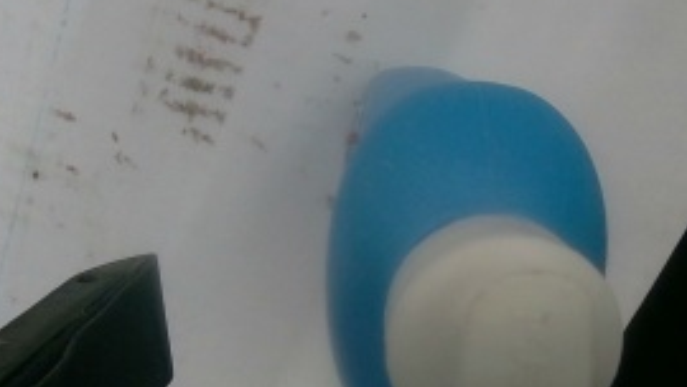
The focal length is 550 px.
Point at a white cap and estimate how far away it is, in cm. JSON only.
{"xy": [505, 327], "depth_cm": 6.7}
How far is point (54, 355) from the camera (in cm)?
6.6
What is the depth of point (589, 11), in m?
0.241
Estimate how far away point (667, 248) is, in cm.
27.3
